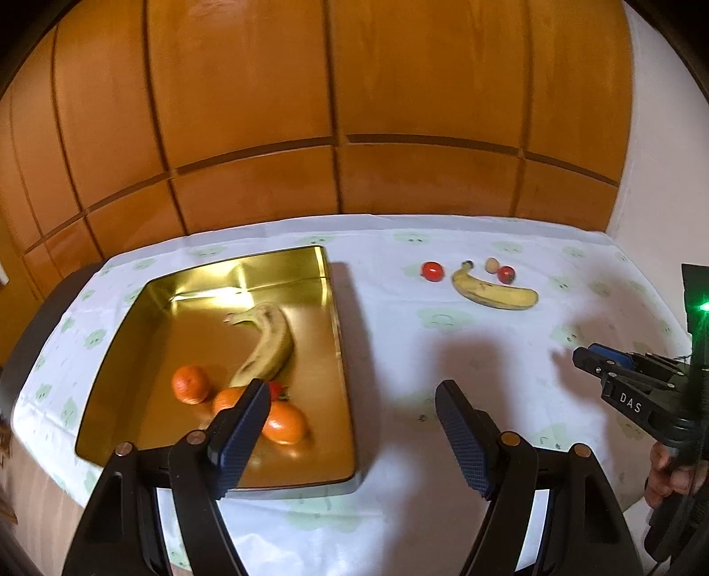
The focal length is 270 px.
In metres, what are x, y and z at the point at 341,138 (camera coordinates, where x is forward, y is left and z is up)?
(0.436, 0.019, 0.319)

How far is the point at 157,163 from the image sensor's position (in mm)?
424

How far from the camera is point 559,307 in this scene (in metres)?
0.316

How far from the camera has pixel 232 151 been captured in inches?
17.07

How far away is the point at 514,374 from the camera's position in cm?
24.7

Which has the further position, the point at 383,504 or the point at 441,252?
the point at 441,252

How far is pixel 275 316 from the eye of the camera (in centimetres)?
27.8

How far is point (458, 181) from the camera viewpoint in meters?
0.483

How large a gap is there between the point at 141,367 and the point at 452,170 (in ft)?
2.043

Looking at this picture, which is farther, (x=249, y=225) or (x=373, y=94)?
(x=249, y=225)

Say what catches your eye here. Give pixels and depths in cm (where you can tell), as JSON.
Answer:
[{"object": "pale wall", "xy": [656, 177]}, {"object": "gold tin tray", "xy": [314, 340], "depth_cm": 29.1}, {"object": "spotted banana", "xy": [270, 344], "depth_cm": 25.2}, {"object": "small red fruit", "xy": [276, 390]}]

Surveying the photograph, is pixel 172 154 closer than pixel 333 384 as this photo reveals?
No

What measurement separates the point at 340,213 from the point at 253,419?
51.7cm

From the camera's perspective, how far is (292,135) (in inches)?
16.64

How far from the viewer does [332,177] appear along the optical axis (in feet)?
1.596

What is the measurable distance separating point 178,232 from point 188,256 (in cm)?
17.1

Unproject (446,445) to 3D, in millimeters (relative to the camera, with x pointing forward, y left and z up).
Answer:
(200, -80, -116)

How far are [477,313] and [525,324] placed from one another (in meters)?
0.070
